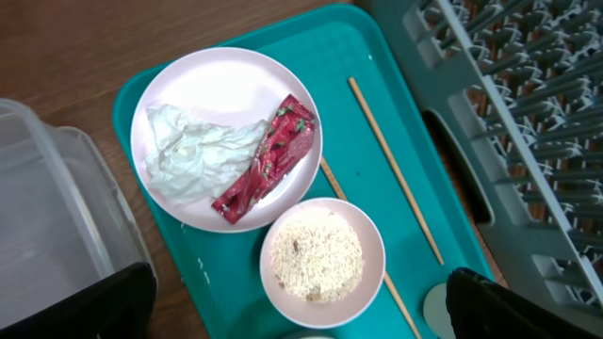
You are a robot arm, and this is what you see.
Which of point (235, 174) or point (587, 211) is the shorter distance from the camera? point (235, 174)
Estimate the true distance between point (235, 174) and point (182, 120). around 7.7 centimeters
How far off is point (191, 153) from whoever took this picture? around 28.9 centimeters
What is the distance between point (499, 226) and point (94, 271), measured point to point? around 42.0 centimeters
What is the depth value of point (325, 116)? around 34.5 centimeters
